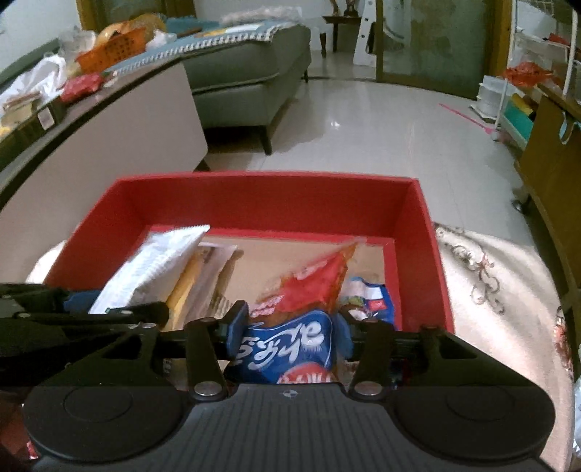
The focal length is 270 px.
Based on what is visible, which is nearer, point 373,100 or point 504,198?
point 504,198

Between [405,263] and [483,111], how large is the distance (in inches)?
56.04

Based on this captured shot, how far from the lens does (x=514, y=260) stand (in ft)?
0.687

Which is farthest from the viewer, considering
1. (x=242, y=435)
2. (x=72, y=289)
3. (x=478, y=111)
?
(x=478, y=111)

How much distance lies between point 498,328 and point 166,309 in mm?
255

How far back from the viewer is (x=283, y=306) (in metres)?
0.130

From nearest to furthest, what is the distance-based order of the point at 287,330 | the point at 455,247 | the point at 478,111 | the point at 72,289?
the point at 287,330
the point at 72,289
the point at 455,247
the point at 478,111

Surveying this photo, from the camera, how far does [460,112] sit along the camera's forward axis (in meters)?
1.051

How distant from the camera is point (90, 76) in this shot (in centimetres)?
40.0

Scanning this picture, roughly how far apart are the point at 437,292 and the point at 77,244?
274mm

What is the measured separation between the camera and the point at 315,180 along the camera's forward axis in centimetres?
20.4

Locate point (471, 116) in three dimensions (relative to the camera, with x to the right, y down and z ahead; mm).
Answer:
(927, -664, 1032)

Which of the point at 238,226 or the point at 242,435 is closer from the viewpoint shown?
the point at 242,435

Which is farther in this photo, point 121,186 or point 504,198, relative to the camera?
point 504,198

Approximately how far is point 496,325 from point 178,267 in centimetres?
25.7

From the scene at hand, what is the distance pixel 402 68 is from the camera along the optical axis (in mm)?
1276

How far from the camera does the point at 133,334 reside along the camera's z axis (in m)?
0.077

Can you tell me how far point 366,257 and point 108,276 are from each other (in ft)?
0.804

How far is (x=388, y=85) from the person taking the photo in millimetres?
1312

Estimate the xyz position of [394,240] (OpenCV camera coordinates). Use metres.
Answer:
(0.095, -0.005, 0.232)

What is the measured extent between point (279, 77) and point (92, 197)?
61.1cm

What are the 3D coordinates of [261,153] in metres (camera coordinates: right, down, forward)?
(-0.092, -0.314, 0.872)

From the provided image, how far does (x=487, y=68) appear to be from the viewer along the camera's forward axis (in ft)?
3.298
